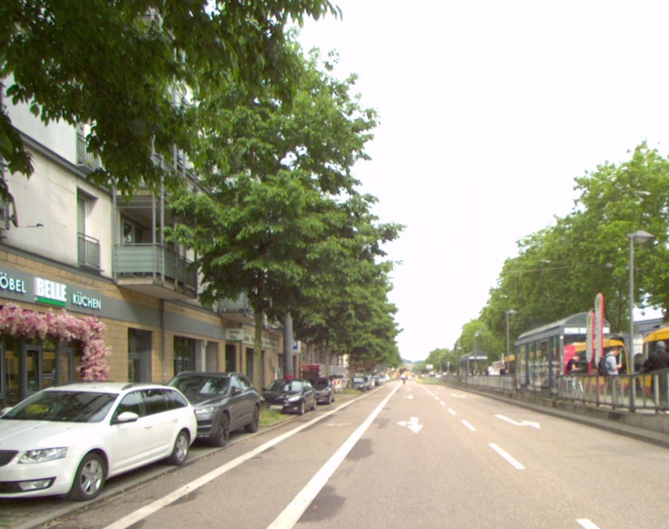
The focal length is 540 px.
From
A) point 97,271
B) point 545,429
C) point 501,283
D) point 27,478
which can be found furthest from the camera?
point 501,283

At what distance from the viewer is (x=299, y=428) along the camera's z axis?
16.8m

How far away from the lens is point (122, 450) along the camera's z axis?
777 cm

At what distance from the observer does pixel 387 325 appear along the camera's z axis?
4518 cm

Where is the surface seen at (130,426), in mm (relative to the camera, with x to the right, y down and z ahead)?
(-2828, 2303, 7744)

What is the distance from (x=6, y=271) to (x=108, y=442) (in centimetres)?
754

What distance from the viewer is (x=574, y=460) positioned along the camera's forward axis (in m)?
8.70

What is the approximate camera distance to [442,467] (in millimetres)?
8780

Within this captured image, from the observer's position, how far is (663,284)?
3311 cm

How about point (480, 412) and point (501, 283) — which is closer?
point (480, 412)

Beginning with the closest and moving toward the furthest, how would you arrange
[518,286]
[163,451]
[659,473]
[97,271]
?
1. [659,473]
2. [163,451]
3. [97,271]
4. [518,286]

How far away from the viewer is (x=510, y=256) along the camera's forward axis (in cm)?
5573

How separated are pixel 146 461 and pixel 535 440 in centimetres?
825

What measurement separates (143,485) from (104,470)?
4.64ft

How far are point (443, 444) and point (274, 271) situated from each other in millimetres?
7202

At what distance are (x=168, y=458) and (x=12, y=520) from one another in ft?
8.96

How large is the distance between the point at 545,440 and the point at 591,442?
1.07 meters

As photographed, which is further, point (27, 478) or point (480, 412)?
point (480, 412)

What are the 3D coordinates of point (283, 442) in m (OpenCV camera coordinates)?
(-1.26, 4.49, 13.38)

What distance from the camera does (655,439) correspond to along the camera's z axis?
972 centimetres

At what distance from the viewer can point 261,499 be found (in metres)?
7.16

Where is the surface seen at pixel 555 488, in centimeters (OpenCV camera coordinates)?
(307, 304, 667)

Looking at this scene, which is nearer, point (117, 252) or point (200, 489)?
point (200, 489)
